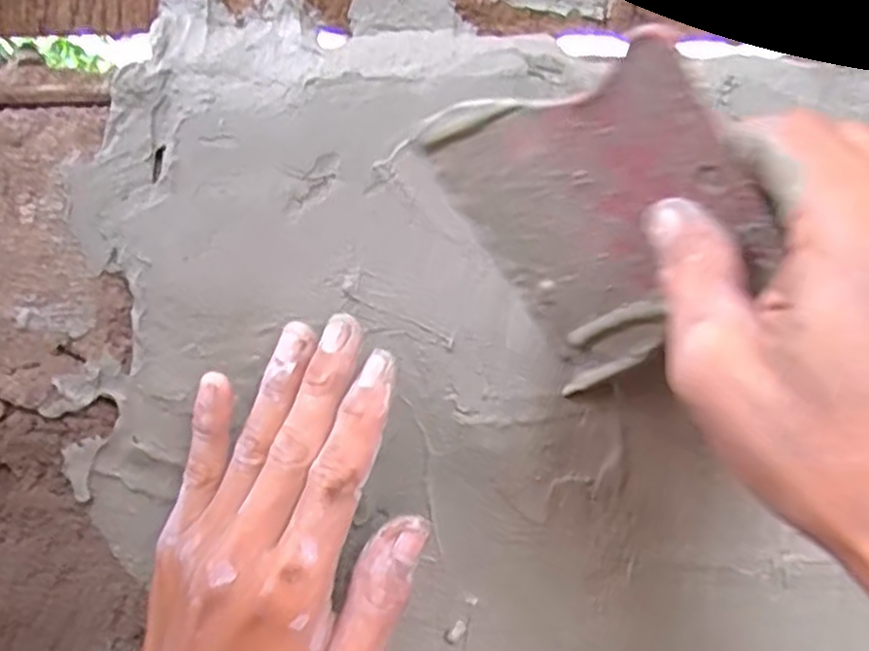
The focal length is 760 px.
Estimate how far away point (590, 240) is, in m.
0.27
